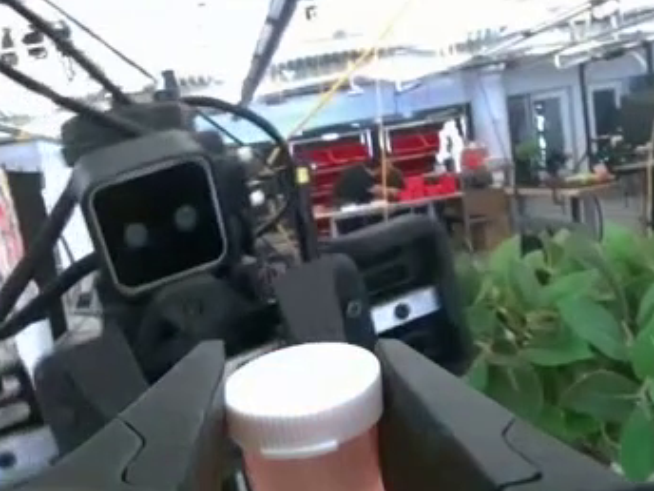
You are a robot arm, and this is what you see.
Tell me how far into the scene the spot at pixel 424,444 sits, measured from the camera. 8 cm
is the cap at pixel 305,396 further away than 4 cm from cam
Yes or no? Yes
Estimate how far from the lens the spot at pixel 0,189 is. 245 cm
